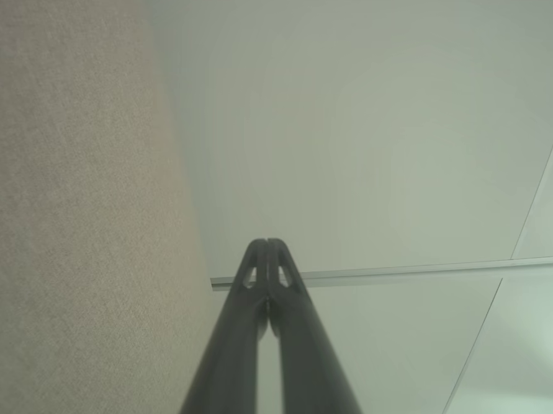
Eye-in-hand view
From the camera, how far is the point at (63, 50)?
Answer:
8.2 in
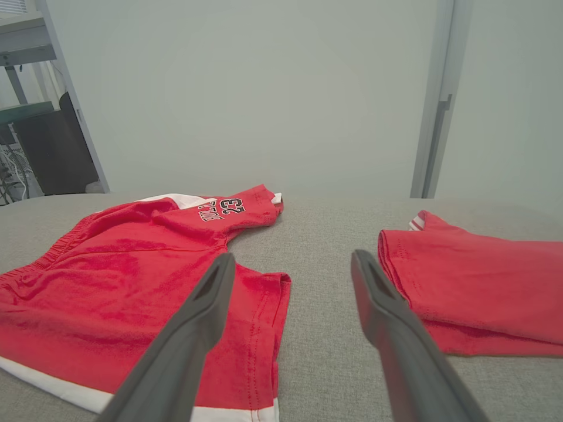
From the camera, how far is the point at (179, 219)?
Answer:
15.3 in
